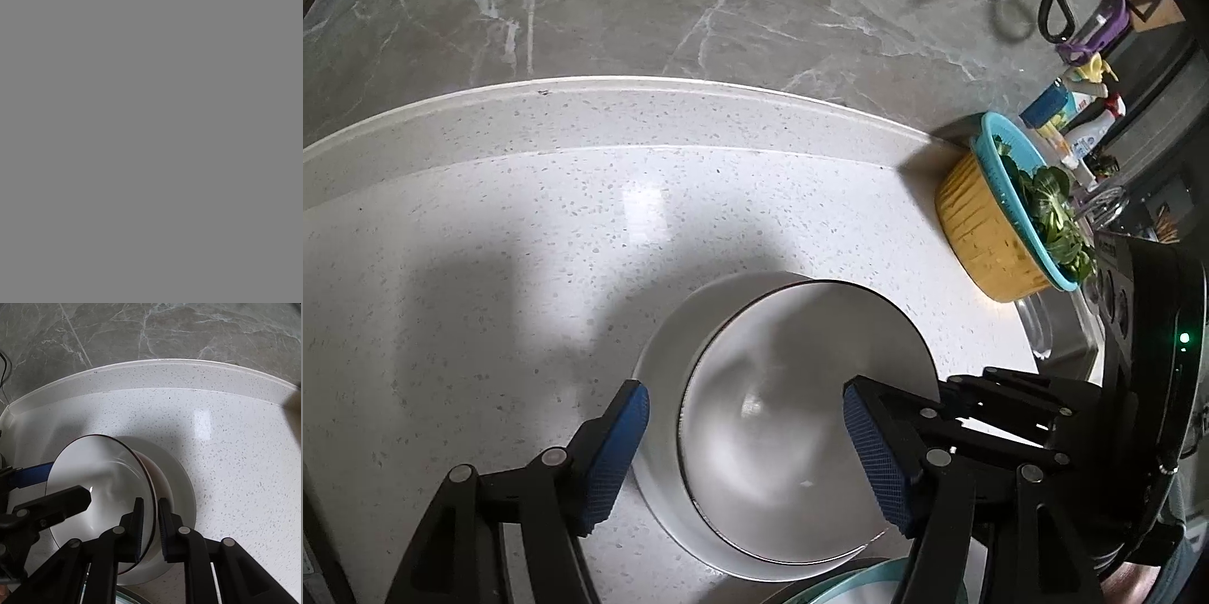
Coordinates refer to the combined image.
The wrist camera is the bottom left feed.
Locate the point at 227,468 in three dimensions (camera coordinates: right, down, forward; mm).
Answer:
(102, 18, 174)

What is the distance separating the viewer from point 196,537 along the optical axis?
0.064m

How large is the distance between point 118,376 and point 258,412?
266 mm

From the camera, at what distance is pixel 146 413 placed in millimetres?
232

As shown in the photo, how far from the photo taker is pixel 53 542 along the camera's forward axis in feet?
0.521

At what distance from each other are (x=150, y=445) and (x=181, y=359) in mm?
167

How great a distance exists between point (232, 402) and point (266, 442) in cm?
9.2

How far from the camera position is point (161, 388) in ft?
0.836

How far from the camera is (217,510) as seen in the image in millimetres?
153

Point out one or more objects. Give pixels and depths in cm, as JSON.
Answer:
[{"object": "plate", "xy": [182, 490], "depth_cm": 12.0}, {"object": "bowl", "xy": [101, 498], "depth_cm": 15.0}]

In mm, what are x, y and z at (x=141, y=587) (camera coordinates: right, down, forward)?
(-12, 165, 122)

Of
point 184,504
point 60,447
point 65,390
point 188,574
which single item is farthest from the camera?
point 65,390

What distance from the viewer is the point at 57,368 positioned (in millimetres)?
222

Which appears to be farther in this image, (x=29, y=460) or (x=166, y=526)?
(x=29, y=460)

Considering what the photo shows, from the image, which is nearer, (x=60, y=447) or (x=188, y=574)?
(x=188, y=574)

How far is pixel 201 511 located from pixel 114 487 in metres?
0.104

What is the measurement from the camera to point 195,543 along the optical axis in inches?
2.33

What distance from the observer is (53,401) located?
0.307 m
